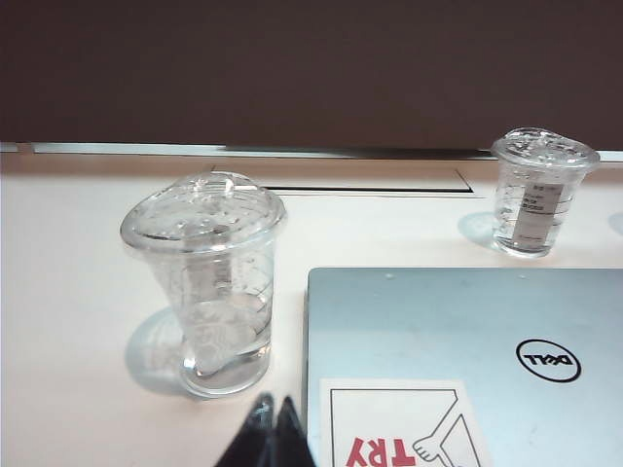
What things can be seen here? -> Two clear lidded cups, a Dell laptop with a sticker, and dark gripper tips.
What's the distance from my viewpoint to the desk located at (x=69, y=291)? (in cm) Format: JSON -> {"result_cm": 39.6}
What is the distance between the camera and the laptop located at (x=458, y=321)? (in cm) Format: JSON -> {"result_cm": 33.6}
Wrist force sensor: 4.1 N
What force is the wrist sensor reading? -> 4.1 N
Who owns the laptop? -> Can't tell from the photo.
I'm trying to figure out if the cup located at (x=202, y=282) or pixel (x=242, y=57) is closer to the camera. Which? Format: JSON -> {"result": "cup located at (x=202, y=282)"}
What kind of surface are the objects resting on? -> They are resting on a flat, white tabletop.
